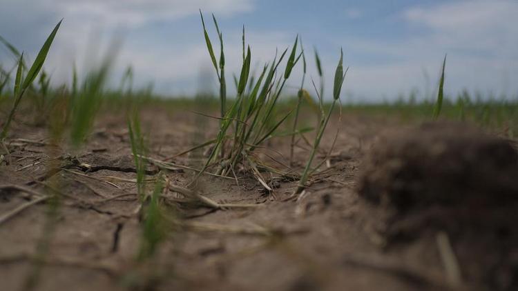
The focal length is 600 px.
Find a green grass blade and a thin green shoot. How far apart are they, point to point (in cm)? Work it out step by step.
Green grass blade: pixel (40, 58), depth ≈ 52.9 cm
Thin green shoot: pixel (322, 121), depth ≈ 50.8 cm
Offset across the image ≈ 25.4 cm
Depth offset = 52.9 − 50.8 = 2.1 cm
Total distance = √(offset across the image² + depth offset²) = √(25.4² + 2.1²) = 25.5 cm
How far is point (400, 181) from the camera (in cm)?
38.1
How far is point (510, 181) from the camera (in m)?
0.368
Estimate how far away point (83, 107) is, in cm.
39.4
